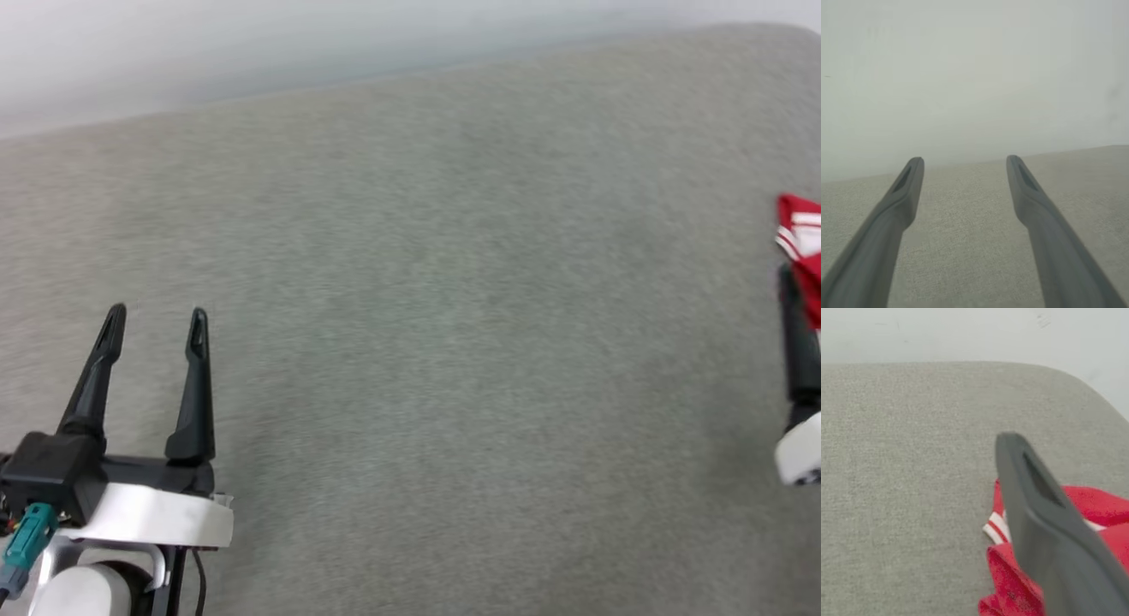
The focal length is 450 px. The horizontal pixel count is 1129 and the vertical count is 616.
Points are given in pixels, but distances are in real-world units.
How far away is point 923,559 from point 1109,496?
0.129 m

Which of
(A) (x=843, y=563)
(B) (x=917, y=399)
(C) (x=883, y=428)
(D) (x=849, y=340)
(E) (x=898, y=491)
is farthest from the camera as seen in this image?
(D) (x=849, y=340)

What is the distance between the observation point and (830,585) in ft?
0.773

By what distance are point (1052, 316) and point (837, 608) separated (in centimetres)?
52.8

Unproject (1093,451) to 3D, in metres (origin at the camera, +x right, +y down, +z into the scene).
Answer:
(0.094, -0.009, 0.380)

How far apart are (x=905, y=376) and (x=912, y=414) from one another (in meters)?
0.072

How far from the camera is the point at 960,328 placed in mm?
611

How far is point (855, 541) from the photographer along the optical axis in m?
0.260

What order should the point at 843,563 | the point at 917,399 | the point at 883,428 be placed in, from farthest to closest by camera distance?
1. the point at 917,399
2. the point at 883,428
3. the point at 843,563

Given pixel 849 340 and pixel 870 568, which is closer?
pixel 870 568

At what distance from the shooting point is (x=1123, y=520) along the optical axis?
297 mm

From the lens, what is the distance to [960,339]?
622 millimetres

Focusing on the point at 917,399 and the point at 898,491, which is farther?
the point at 917,399

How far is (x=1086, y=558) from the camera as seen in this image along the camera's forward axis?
0.265 feet

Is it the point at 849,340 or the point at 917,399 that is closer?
the point at 917,399

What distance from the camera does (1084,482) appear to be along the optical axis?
344 mm

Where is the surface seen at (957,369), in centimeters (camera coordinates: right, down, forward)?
(-1.8, -9.5, 45.6)

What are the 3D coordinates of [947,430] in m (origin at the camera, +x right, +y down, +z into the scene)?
(-0.022, -0.025, 0.359)

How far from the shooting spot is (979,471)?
32.7 cm

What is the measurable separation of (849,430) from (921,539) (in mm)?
115

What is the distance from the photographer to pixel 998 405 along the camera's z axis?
0.404 m

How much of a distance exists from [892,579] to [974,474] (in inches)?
4.13

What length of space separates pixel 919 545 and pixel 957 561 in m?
0.024
